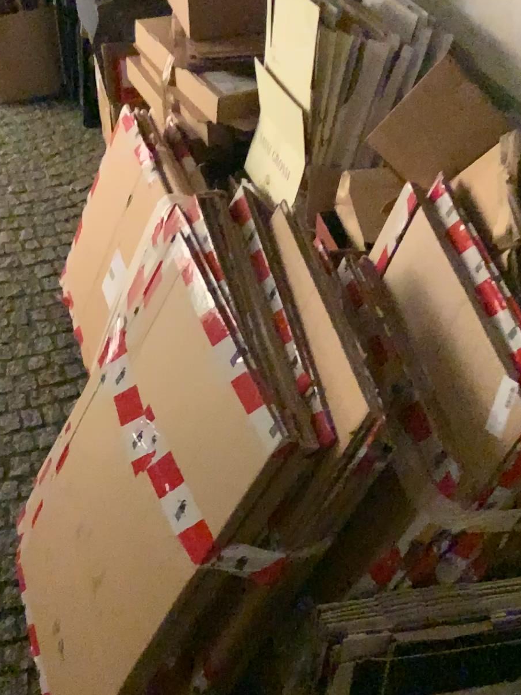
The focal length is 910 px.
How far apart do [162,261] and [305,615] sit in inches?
25.5

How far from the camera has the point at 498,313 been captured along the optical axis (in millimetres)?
1321

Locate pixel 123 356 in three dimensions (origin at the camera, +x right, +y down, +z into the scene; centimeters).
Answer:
(-25, 2, 164)

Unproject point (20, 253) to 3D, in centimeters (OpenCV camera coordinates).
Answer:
(-75, -29, 286)

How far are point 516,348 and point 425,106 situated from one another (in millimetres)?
516

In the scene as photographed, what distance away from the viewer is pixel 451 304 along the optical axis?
1406 mm

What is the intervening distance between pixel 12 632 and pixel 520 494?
3.58 feet

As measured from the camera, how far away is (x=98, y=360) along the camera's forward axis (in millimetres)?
1974

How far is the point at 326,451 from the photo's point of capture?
4.09ft

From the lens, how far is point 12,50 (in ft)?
11.6

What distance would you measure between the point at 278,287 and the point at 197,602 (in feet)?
1.68

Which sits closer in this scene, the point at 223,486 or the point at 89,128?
the point at 223,486

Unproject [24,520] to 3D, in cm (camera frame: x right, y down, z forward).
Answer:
(-49, 36, 190)

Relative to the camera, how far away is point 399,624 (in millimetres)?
1327

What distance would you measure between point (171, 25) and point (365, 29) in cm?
79

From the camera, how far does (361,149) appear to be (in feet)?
6.42

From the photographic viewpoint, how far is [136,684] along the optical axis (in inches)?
60.9

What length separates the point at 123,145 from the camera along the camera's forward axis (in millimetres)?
2337

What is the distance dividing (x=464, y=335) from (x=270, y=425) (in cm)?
34
